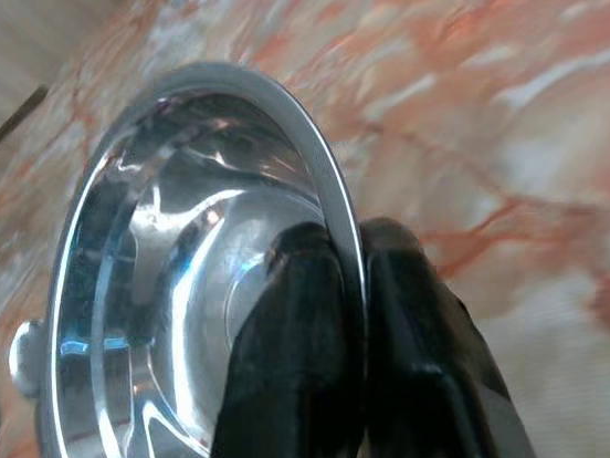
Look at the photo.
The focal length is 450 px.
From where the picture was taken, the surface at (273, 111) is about 96 millimetres away.
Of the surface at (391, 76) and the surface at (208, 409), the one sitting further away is the surface at (391, 76).
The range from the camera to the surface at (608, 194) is 127 millimetres.
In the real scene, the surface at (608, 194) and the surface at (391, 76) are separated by 124 millimetres, point to point.
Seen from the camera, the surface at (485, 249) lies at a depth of 143 millimetres.
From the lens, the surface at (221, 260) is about 157 millimetres away.
